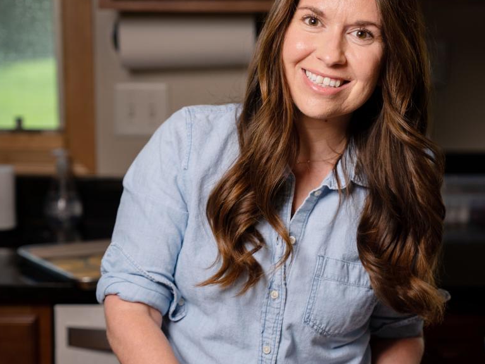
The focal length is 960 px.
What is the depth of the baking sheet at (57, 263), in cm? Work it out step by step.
Endpoints: (16, 251), (105, 251)
Physical span ≈ 20.7 cm
Apparent span = 105 - 16 = 89 px
Distance from the camera = focal length · physical span / apparent span = 960 · 20.7 / 89 = 223.3 cm
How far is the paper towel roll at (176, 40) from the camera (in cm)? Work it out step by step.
Endpoints: (115, 44), (255, 44)
Physical span ≈ 36.1 cm
Apparent span = 255 - 115 = 140 px
Distance from the camera = focal length · physical span / apparent span = 960 · 36.1 / 140 = 247.5 cm
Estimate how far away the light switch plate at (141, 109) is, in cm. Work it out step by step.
Endpoints: (141, 81), (141, 136)
Physical span ≈ 15.2 cm
Apparent span = 136 - 81 = 55 px
Distance from the camera = focal length · physical span / apparent span = 960 · 15.2 / 55 = 265.3 cm
